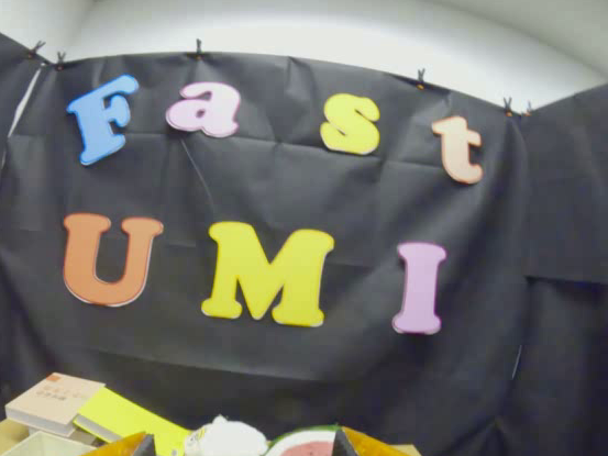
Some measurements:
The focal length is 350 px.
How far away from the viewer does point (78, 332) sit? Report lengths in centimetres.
approximately 83.4 cm
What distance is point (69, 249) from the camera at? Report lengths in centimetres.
approximately 88.5 cm
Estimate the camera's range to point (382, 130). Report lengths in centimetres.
approximately 108.9 cm
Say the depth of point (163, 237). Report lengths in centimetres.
approximately 93.2 cm
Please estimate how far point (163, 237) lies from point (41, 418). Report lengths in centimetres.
approximately 62.9 cm
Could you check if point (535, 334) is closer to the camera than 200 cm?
yep
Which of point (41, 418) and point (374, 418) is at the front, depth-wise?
point (41, 418)
